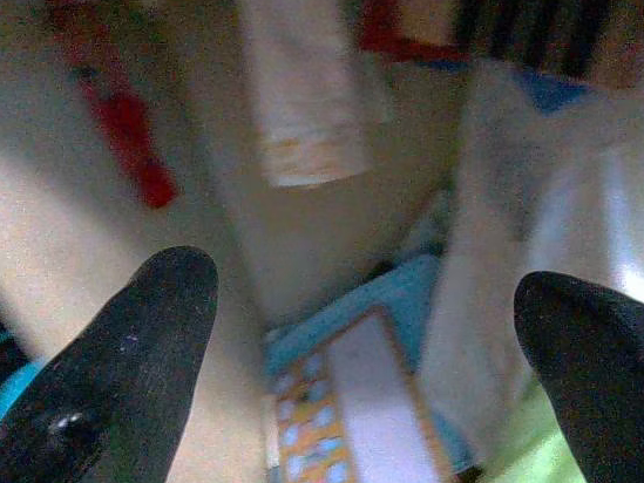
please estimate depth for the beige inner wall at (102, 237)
The depth is 0.353 meters.
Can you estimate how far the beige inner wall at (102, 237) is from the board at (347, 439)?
The distance is about 0.372 meters.
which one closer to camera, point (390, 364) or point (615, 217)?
Point (615, 217) is the nearer one.
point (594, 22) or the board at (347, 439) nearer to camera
The closer one is point (594, 22).
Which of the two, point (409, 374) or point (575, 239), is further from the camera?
Point (409, 374) is deeper.
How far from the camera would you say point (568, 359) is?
It's roughly 0.081 meters from the lens.
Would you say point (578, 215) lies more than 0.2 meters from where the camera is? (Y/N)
Y.
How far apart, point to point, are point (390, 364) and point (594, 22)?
I get 0.479 meters.
